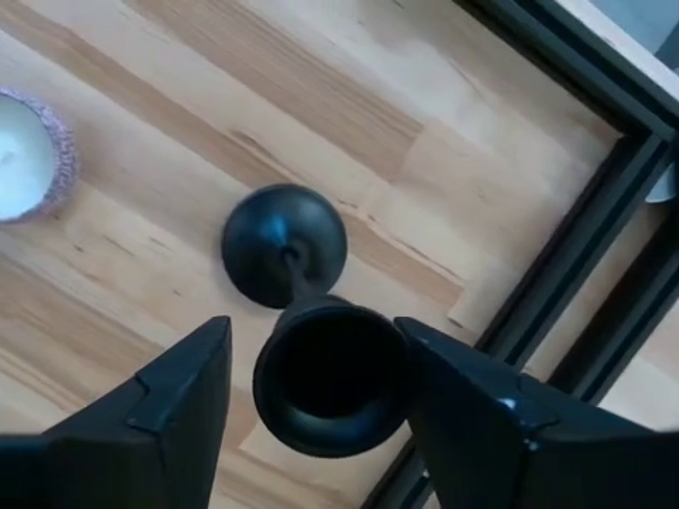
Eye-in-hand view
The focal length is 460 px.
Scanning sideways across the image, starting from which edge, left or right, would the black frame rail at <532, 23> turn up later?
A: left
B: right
A
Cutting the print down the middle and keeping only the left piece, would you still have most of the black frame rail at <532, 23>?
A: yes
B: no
B
